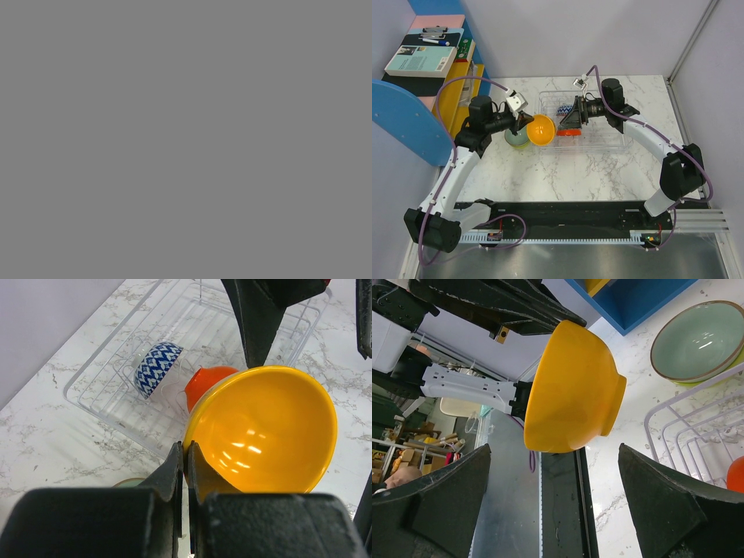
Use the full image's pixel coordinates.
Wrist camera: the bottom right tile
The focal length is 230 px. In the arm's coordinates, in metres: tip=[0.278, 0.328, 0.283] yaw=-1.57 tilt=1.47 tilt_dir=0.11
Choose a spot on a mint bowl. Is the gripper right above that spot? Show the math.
Mint bowl: pixel (698, 346)
Spot straight below the gripper: (697, 507)
Gap right in the picture ≈ 0.085 m
Gap up in the picture ≈ 0.217 m
Picture right, in the arm's axes = (cos(yaw), sin(yaw)) = (cos(-1.57), sin(-1.57)) = (0.001, -1.000)
Picture up, in the arm's axes = (-sin(yaw), cos(yaw)) = (1.000, 0.001)
Move = gap right × picture right + gap up × picture up = 0.085 × (0.001, -1.000) + 0.217 × (1.000, 0.001) = (0.217, -0.085) m
New position = tip + move = (0.278, 0.328) + (0.217, -0.085) = (0.495, 0.243) m
Length of the move = √(0.217² + (-0.085)²) = 0.233 m
Lined up (within 0.02 m)? 0.233 ≥ 0.02, so no
